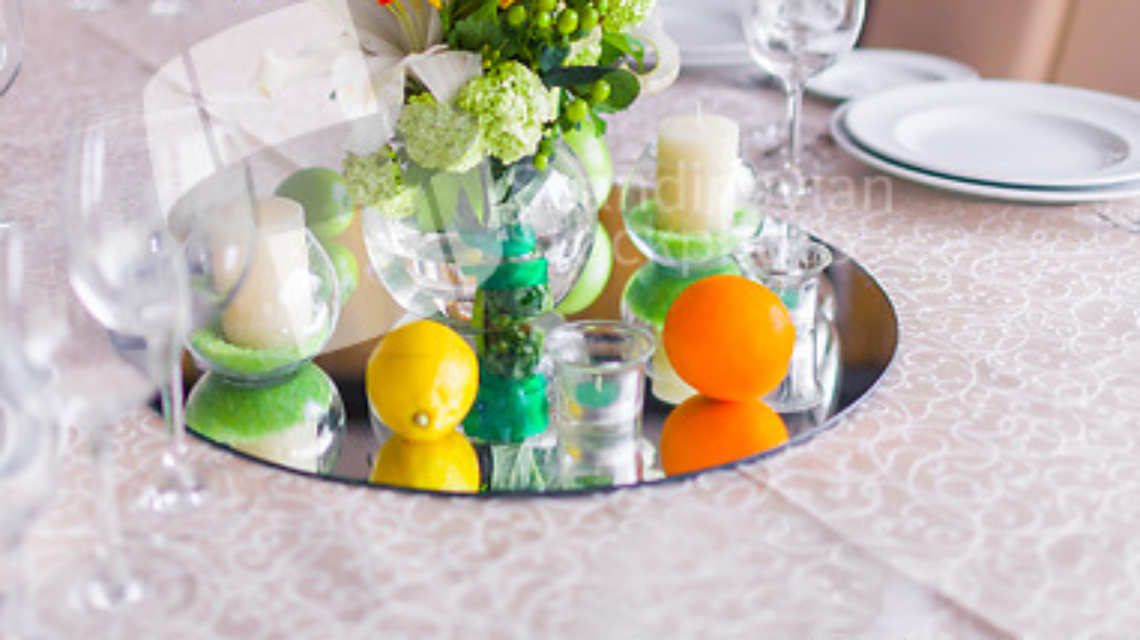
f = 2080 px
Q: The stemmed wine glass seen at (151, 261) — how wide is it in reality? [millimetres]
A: Around 86 mm, I'd say.
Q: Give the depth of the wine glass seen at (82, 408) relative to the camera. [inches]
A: Estimated at 36.6 in.
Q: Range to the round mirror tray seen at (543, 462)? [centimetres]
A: I'd say 105.2 cm.
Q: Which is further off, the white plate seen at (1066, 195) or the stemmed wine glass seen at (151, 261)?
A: That would be the white plate.
